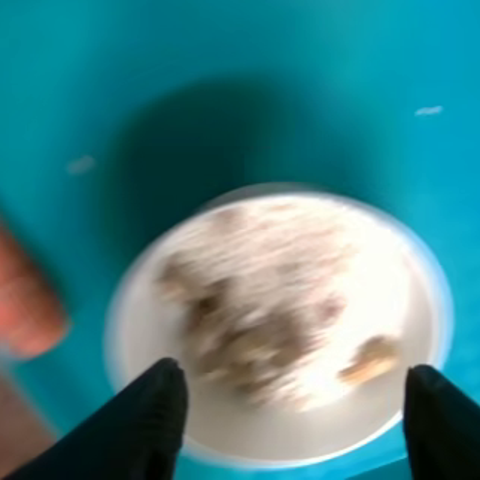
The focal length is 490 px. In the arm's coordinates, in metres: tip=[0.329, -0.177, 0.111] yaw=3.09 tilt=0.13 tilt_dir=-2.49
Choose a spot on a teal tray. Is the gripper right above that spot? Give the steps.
Teal tray: pixel (187, 70)
Where the gripper would land: (270, 214)
Gap right in the picture ≈ -0.030 m
Gap up in the picture ≈ 0.050 m
Picture right, in the arm's axes = (cos(yaw), sin(yaw)) = (cos(3.09), sin(3.09)) = (-0.999, 0.052)
Picture up, in the arm's axes = (-sin(yaw), cos(yaw)) = (-0.052, -0.999)
Move = gap right * picture right + gap up * picture up = -0.030 * (-0.999, 0.052) + 0.050 * (-0.052, -0.999) = (0.027, -0.052) m
Target = tip + move = (0.329, -0.177) + (0.027, -0.052) = (0.356, -0.229) m
Distance to move = sqrt(0.027^2 + (-0.052)^2) = 0.059 m
Lined up (within 0.02 m)? 0.059 >= 0.02, so no
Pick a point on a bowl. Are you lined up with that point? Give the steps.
Bowl: pixel (243, 436)
Where the gripper would land: (270, 214)
Gap right in the picture ≈ -0.013 m
Gap up in the picture ≈ -0.087 m
Picture right, in the arm's axes = (cos(yaw), sin(yaw)) = (cos(3.09), sin(3.09)) = (-0.999, 0.052)
Picture up, in the arm's axes = (-sin(yaw), cos(yaw)) = (-0.052, -0.999)
Move = gap right * picture right + gap up * picture up = -0.013 * (-0.999, 0.052) + (-0.087) * (-0.052, -0.999) = (0.018, 0.086) m
Target = tip + move = (0.329, -0.177) + (0.018, 0.086) = (0.347, -0.091) m
Distance to move = sqrt(0.018^2 + 0.086^2) = 0.088 m
Lined up (within 0.02 m)? 0.088 >= 0.02, so no
